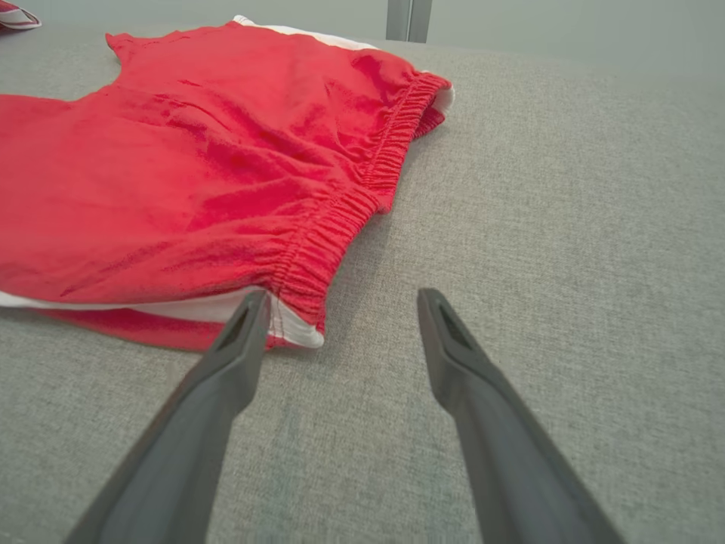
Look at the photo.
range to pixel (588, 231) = 18.4 cm.
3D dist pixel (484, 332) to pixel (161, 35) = 39.7 cm.
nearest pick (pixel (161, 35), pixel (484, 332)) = Pixel (484, 332).
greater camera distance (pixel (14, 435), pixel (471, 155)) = Pixel (471, 155).
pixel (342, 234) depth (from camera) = 14.2 cm.
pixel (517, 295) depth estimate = 16.0 cm.
